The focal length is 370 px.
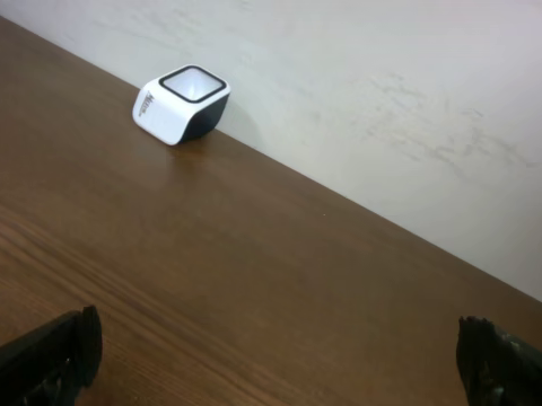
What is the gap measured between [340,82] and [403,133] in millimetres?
128

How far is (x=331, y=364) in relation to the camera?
31.8 cm

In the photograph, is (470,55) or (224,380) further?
(470,55)

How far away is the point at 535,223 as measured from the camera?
58.8 centimetres

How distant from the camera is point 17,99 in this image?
45.8cm

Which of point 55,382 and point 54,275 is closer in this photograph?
point 55,382

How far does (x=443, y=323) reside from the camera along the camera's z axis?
0.442 metres

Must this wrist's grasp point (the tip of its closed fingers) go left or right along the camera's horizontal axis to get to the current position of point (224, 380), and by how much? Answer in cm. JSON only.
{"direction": "left", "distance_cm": 3.3}

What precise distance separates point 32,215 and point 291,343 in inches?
9.95

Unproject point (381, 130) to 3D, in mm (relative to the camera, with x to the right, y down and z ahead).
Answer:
(176, -116, 585)

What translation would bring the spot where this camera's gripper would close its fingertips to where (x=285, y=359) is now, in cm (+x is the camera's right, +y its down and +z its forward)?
(1.2, 9.5, 20.8)

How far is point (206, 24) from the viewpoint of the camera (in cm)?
58.6

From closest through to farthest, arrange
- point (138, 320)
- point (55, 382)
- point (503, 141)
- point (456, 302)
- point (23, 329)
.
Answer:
point (55, 382) → point (23, 329) → point (138, 320) → point (456, 302) → point (503, 141)

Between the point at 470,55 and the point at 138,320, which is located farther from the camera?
the point at 470,55

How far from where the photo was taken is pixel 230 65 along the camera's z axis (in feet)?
1.974

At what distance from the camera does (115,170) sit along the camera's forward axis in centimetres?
42.2

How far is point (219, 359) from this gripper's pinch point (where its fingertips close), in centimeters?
20.5

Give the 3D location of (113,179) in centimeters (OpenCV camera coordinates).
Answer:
(-17.5, -2.6, 40.6)

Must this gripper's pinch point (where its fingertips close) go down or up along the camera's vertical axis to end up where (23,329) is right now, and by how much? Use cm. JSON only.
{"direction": "down", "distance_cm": 4.8}

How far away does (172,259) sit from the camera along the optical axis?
34.3cm

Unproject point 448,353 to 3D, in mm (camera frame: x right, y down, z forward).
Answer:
(195, 165, 400)

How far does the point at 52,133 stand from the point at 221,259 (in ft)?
0.846

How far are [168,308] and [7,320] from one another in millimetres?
108

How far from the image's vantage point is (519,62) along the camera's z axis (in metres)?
0.512

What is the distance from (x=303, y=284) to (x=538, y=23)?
0.476 metres

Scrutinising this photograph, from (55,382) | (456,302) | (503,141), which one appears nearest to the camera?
(55,382)

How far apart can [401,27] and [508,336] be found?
21.57 inches
